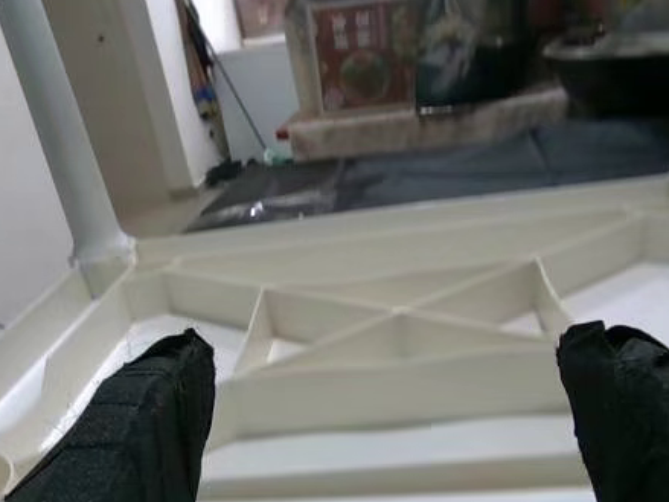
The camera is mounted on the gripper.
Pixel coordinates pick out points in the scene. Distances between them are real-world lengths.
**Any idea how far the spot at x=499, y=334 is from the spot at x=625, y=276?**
149 mm

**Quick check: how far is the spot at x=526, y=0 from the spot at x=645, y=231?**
885 mm

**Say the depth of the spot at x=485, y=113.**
1122 mm

